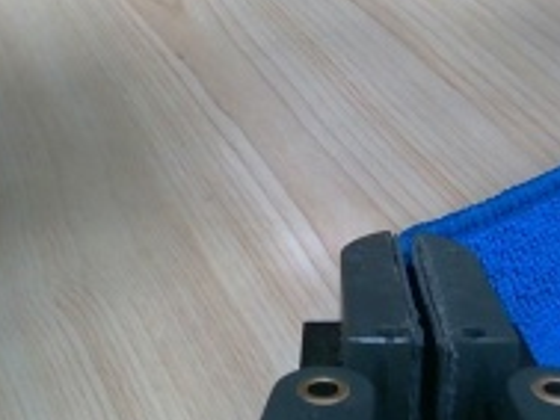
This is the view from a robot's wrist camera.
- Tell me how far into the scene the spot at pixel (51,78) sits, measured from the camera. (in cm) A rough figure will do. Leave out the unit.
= 23
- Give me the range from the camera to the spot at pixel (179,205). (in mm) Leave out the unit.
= 187
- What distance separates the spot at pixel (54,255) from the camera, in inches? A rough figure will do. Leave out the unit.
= 7
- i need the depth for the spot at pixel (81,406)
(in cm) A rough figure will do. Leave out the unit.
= 15
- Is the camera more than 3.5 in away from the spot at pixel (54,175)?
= yes
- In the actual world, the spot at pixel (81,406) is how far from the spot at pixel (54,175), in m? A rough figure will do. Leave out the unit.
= 0.08
